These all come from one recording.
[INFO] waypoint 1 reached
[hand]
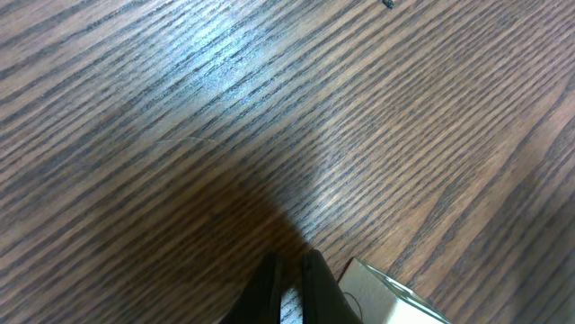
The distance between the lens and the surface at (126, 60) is 84 mm.
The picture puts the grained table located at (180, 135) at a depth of 89 mm.
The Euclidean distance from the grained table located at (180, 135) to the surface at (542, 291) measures 160 mm.
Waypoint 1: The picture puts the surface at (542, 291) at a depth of 125 mm.
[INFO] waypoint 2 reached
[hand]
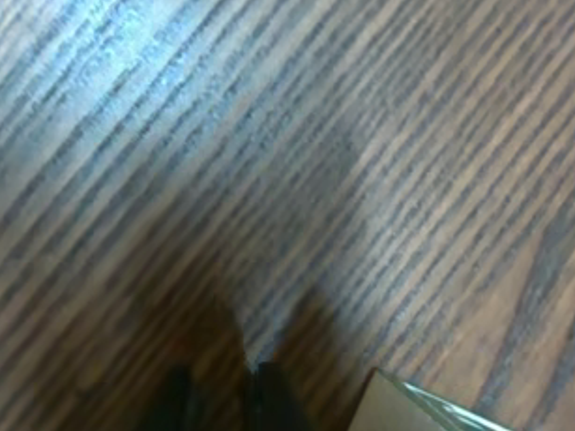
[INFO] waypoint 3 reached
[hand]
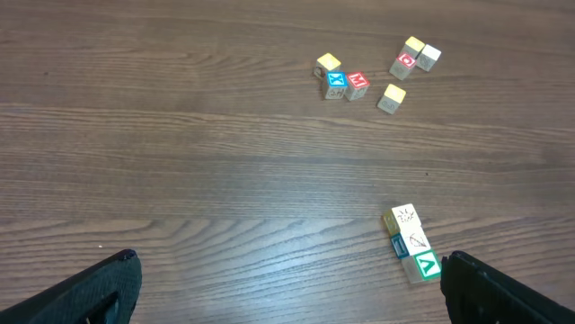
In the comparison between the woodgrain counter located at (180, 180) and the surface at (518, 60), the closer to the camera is the woodgrain counter located at (180, 180).
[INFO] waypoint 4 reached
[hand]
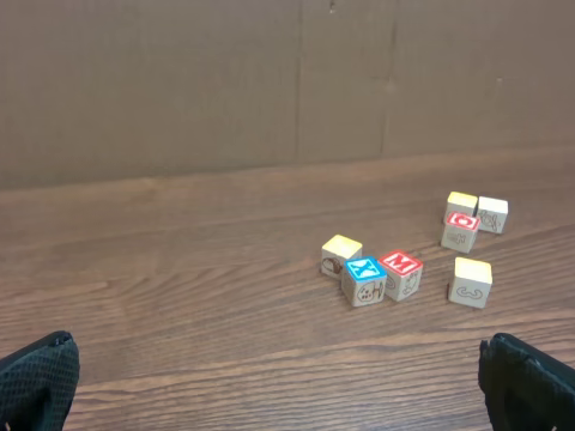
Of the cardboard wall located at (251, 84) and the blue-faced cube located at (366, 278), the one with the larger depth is the cardboard wall.
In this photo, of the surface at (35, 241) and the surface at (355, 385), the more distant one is the surface at (35, 241).
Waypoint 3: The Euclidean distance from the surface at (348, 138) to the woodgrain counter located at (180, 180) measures 249 mm.
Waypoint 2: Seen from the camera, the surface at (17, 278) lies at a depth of 97 mm.
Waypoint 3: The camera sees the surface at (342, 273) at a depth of 352 mm.
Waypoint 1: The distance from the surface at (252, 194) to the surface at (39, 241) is 63 mm.
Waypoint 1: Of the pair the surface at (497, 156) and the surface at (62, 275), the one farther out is the surface at (497, 156).
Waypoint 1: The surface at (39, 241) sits 83 mm from the camera.
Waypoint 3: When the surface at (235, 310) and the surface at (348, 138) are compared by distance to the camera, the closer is the surface at (235, 310).
